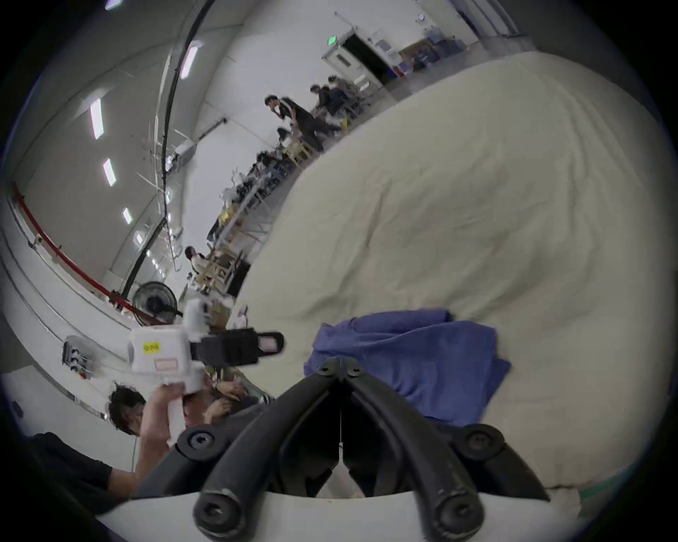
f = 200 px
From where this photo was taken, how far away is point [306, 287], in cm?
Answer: The camera is 54.2 cm from point [306, 287].
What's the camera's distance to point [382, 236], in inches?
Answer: Approximately 16.4 in.
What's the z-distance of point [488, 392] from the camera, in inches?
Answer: It's roughly 6.1 in from the lens.
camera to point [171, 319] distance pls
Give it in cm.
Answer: The depth is 105.5 cm.
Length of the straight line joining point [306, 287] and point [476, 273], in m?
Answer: Best guess: 0.416 m.
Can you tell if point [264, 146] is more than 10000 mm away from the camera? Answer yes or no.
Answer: No.
